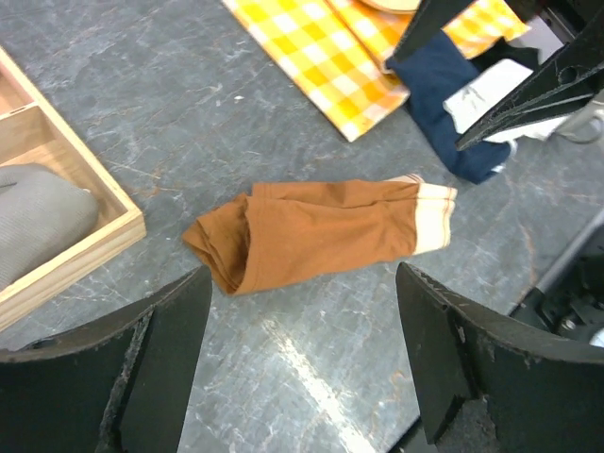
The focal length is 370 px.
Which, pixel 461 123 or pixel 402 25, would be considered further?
pixel 402 25

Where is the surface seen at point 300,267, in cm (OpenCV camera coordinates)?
(-0.6, 3.3, 31.5)

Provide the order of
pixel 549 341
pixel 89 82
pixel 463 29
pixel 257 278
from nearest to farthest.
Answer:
pixel 549 341, pixel 257 278, pixel 89 82, pixel 463 29

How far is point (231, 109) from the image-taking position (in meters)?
0.375

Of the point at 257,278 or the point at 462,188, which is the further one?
the point at 462,188

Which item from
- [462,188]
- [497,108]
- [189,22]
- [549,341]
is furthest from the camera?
[462,188]

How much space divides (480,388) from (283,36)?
436 millimetres

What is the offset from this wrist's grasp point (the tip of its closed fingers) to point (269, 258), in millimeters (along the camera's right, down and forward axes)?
(-30, 6, 156)

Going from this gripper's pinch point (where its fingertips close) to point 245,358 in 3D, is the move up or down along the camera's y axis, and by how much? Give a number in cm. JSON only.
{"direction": "down", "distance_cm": 8.7}

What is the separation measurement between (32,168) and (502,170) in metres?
0.496

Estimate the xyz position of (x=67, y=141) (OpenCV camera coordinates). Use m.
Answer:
(-0.177, -0.064, 0.269)

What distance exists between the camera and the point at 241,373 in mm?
293

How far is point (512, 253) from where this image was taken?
430 millimetres

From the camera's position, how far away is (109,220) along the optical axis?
291mm

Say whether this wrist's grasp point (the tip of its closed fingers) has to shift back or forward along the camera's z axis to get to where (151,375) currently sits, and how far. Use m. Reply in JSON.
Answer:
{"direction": "back", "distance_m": 0.057}

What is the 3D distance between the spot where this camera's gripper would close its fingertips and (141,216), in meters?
0.169

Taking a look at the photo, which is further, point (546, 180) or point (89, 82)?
point (546, 180)

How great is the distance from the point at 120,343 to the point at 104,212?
9.71 inches

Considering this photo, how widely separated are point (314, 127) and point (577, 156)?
16.16 inches

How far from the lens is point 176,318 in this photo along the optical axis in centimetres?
11.0

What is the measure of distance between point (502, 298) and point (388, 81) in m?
0.286

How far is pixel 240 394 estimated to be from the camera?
288mm

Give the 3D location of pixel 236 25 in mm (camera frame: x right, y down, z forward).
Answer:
(-80, -229, 415)

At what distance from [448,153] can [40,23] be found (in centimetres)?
44.3

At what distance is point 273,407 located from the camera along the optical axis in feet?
0.959

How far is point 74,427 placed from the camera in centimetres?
6.4

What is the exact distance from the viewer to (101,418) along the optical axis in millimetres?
70
